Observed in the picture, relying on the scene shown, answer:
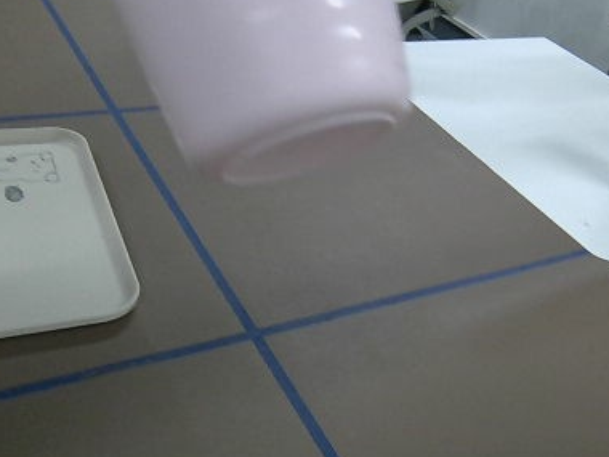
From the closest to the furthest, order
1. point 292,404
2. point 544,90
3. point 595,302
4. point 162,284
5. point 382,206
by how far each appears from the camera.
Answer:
1. point 292,404
2. point 162,284
3. point 595,302
4. point 382,206
5. point 544,90

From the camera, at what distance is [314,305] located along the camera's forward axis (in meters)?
0.657

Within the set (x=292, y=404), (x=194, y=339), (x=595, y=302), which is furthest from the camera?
(x=595, y=302)

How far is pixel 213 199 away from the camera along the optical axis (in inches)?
30.52

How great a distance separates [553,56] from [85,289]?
1270 millimetres

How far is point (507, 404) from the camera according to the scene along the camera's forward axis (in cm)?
58.5

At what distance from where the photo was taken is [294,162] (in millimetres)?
276

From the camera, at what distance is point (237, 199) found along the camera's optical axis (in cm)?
78.2

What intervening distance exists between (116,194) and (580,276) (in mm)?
480

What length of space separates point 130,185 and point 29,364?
26.1 cm

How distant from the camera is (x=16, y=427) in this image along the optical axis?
1.673ft

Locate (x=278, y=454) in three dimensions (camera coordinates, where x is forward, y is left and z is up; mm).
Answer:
(517, 19, -160)

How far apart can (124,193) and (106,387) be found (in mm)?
263

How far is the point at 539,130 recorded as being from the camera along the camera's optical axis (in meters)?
1.279

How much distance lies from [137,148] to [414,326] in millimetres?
378

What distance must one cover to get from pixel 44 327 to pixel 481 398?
0.350 meters

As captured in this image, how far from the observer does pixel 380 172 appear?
2.850 ft

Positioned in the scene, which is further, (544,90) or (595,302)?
(544,90)

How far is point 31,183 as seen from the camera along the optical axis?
2.461ft

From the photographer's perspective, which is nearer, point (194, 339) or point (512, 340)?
point (194, 339)

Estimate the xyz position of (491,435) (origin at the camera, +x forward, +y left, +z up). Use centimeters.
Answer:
(55.6, -14.4, -16.0)

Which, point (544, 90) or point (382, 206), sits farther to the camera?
point (544, 90)

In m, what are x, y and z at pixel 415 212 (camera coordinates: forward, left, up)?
(0.810, -0.122, 0.018)
